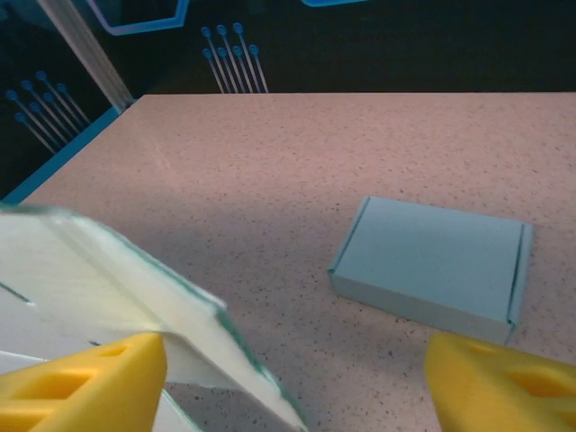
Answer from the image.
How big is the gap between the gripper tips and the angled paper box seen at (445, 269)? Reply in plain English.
Right now, the angled paper box seen at (445, 269) is 244 millimetres from the gripper tips.

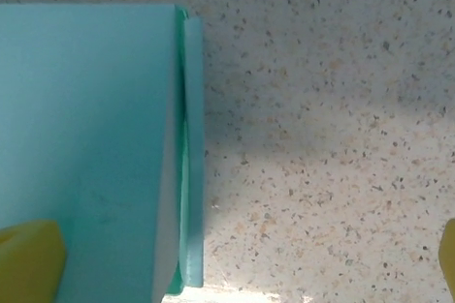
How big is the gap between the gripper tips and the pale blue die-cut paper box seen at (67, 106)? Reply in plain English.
Right now, the pale blue die-cut paper box seen at (67, 106) is 72 millimetres from the gripper tips.

